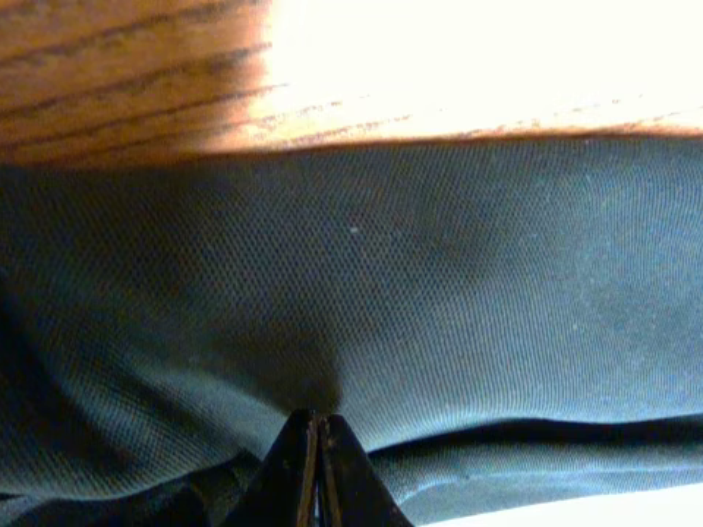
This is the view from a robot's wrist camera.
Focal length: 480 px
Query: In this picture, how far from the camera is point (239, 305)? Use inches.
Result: 3.6 in
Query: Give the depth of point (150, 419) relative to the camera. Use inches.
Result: 3.8 in
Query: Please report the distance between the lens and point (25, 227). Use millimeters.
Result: 79 mm
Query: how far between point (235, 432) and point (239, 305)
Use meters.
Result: 0.036 m
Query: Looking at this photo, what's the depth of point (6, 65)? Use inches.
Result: 2.8 in
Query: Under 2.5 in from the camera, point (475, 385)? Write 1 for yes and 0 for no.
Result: 0
